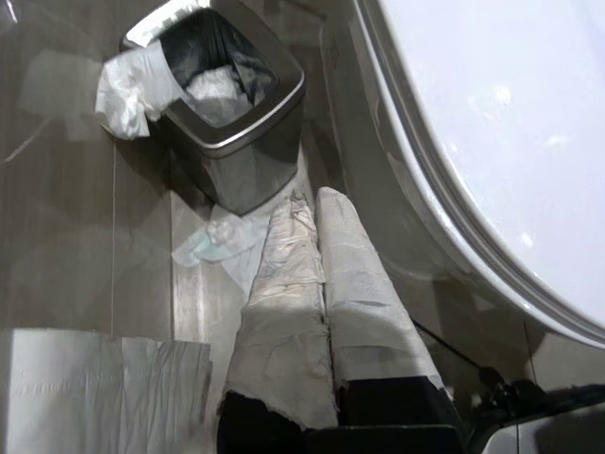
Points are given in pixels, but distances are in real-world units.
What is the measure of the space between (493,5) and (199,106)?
35.2cm

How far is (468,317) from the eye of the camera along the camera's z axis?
2.510 ft

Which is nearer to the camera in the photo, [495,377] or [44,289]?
[44,289]

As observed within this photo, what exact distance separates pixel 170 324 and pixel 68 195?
379mm

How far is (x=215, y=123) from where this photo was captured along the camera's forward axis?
0.58 m

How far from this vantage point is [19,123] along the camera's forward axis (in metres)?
0.33

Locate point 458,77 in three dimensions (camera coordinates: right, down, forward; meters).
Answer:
(0.132, -0.128, 0.396)

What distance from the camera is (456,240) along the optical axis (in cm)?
40.0

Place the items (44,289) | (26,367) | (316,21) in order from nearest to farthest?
1. (26,367)
2. (44,289)
3. (316,21)

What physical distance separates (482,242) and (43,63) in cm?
40.7

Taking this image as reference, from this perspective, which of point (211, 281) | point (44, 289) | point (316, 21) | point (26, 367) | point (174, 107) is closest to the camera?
point (26, 367)

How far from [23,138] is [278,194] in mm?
525

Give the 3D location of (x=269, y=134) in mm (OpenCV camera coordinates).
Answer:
(-46, -123, 601)

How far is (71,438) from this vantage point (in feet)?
0.63

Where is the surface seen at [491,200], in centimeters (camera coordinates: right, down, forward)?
(14.9, -2.1, 37.0)

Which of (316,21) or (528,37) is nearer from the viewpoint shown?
(528,37)

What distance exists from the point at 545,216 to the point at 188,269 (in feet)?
1.88

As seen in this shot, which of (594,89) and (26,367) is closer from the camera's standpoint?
(26,367)

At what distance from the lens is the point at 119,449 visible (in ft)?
0.82

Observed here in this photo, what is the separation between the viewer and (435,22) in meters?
0.41

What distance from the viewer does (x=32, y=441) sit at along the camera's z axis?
0.17 meters

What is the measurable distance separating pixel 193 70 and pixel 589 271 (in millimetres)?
590

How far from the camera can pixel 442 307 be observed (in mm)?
767
